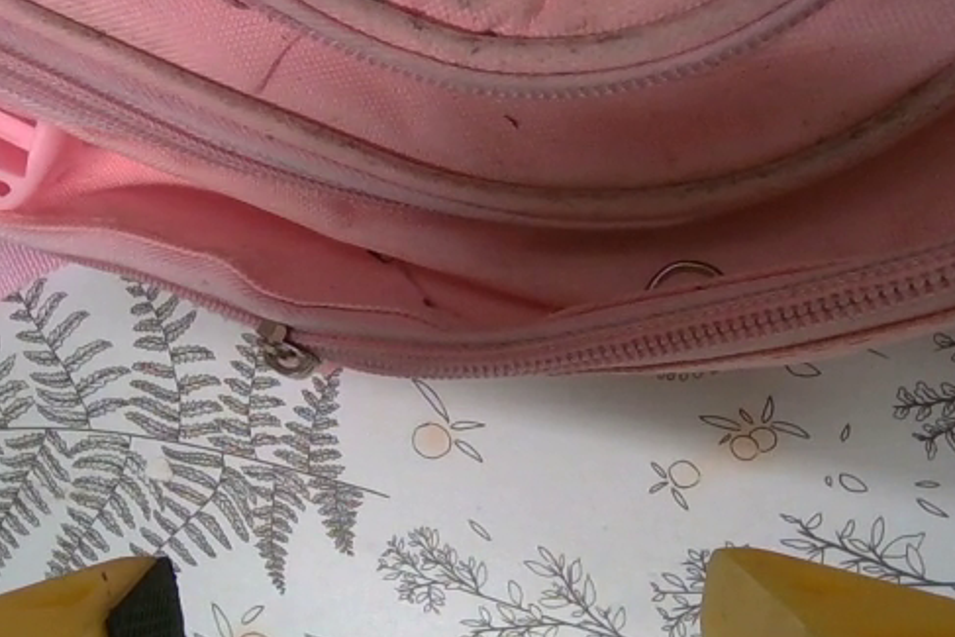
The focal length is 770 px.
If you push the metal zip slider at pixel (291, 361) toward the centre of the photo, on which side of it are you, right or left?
left

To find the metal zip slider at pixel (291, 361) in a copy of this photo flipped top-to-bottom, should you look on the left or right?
left

